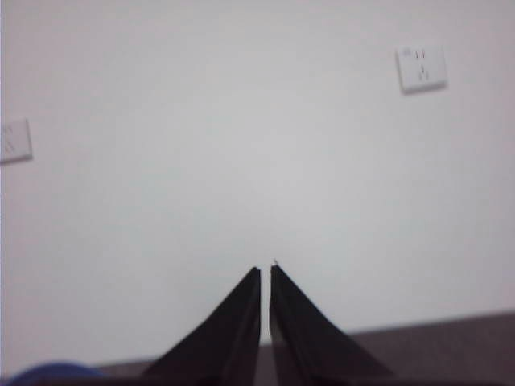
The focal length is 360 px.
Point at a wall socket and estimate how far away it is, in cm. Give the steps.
Pixel: (421, 63)
Edge pixels: (399, 70), (444, 63)
Apparent size = sqrt((444 - 399)**2 + (70 - 63)**2) = 46 px
Actual size ~ 8.8 cm
Distance from the camera = focal length * actual size / apparent size = 360 * 8.8 / 46 = 68.9 cm
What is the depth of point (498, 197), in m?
0.704
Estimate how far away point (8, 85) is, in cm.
77.8
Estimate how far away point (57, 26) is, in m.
0.773
